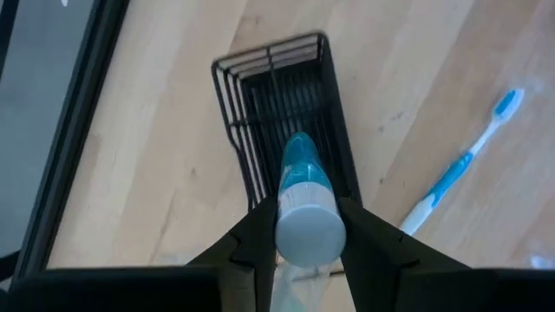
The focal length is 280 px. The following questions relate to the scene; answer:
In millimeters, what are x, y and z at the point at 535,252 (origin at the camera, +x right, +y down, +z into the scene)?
(237, 87, 258)

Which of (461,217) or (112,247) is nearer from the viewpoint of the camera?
(461,217)

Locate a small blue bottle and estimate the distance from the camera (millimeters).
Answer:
[303, 204], 84 millimeters

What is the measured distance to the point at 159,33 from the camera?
0.27m

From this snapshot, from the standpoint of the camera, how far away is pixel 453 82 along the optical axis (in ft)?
0.81

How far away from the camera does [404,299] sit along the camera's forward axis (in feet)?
0.19

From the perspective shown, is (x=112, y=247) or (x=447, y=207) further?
(x=112, y=247)

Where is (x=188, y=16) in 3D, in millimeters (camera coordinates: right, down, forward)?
(-88, -137, 268)

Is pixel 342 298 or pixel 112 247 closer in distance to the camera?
pixel 342 298

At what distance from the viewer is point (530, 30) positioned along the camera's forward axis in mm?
235

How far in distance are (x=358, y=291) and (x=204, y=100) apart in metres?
0.24

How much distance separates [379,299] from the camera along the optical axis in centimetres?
7.0

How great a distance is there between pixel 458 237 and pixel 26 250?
1.485 feet

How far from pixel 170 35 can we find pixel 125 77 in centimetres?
6.4

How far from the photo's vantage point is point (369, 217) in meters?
0.09

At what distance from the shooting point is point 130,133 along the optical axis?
0.960 ft

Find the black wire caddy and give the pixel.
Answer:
(282, 113)

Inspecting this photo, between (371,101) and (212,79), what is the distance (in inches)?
6.05

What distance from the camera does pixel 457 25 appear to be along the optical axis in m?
0.24
